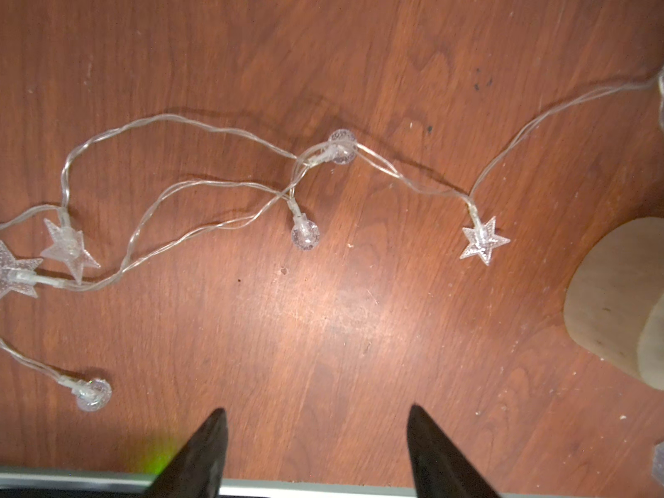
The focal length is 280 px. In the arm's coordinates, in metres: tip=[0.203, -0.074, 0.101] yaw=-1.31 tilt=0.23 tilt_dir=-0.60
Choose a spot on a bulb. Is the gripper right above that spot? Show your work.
Bulb: pixel (305, 232)
Where the gripper would land: (295, 295)
Offset right in the image ≈ 0.007 m
Offset up in the image ≈ 0.041 m
Image right, in the arm's axes = (cos(yaw), sin(yaw)) = (cos(-1.31), sin(-1.31)) = (0.258, -0.966)
Image up, in the arm's axes = (-sin(yaw), cos(yaw)) = (0.966, 0.258)
Move = offset right * image right + offset up * image up = 0.007 * (0.258, -0.966) + 0.041 * (0.966, 0.258) = (0.041, 0.004) m
Goal = tip + move = (0.203, -0.074) + (0.041, 0.004) = (0.244, -0.070) m
Length of the move = sqrt(0.041^2 + 0.004^2) = 0.041 m
Lined up (within 0.02 m)? 0.041 >= 0.02, so no
